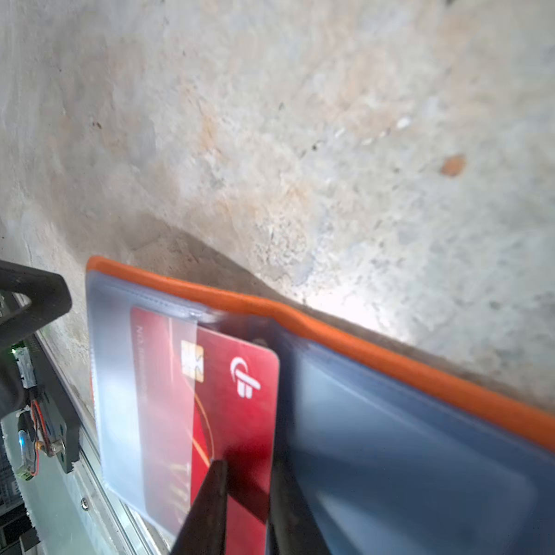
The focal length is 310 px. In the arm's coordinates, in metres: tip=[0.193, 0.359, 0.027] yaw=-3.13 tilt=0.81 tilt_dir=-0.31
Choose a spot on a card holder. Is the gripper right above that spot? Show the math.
Card holder: at (440, 379)
Going straight down, the gripper lands at: (239, 477)
Gap right in the image ≈ 0.044 m
Gap up in the image ≈ 0.041 m
Image right, in the arm's axes = (cos(yaw), sin(yaw)) = (cos(-3.13), sin(-3.13)) = (-1.000, -0.012)
Image up, in the arm's axes = (-sin(yaw), cos(yaw)) = (0.012, -1.000)
Move = gap right × image right + gap up × image up = 0.044 × (-1.000, -0.012) + 0.041 × (0.012, -1.000) = (-0.044, -0.042) m
Goal = tip + move = (0.193, 0.359) + (-0.044, -0.042) = (0.149, 0.317) m
Distance to move = √((-0.044)² + (-0.042)²) = 0.061 m
Lined up (within 0.02 m)? 0.061 ≥ 0.02, so no
